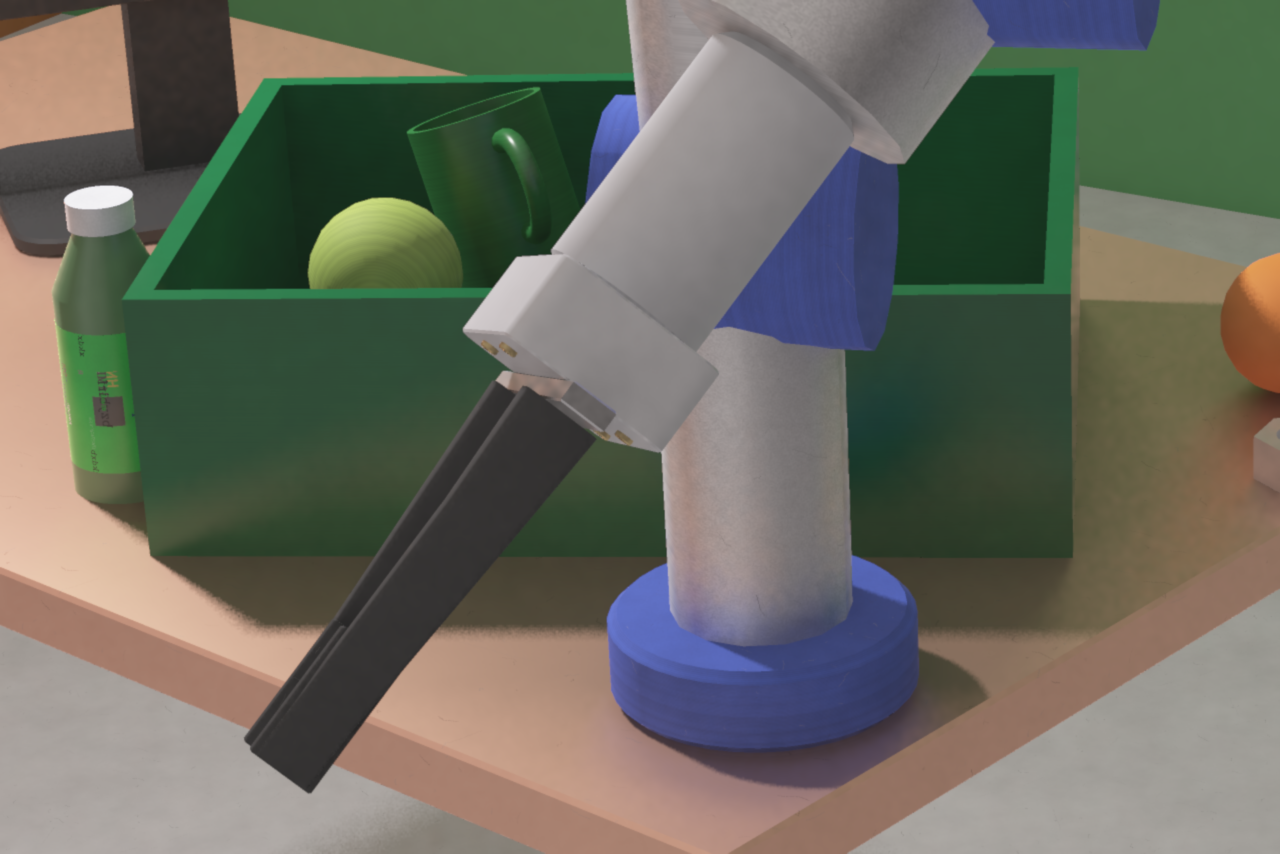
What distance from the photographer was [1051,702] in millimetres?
1568

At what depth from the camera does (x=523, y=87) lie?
190.4 centimetres

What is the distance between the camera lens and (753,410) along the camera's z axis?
4.836ft

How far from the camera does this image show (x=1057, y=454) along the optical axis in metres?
1.64

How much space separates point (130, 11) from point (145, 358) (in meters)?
0.49

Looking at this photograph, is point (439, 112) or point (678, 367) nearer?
point (678, 367)

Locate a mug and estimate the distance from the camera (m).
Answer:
[496,181], 1.799 m

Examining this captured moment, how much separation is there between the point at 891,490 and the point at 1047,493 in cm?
6.6

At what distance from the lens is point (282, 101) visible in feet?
6.30

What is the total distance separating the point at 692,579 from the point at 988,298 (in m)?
0.19

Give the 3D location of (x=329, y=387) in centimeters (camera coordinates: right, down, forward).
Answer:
(-13.2, -1.7, 166.1)

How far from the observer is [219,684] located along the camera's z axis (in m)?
1.61

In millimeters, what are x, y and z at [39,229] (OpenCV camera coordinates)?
(-318, -105, 2068)

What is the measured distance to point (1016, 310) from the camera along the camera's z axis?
5.287 ft

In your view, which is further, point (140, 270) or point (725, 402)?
point (140, 270)

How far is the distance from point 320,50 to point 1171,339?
0.69m

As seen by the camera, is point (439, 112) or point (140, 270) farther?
point (439, 112)

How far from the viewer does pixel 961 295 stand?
5.288 feet
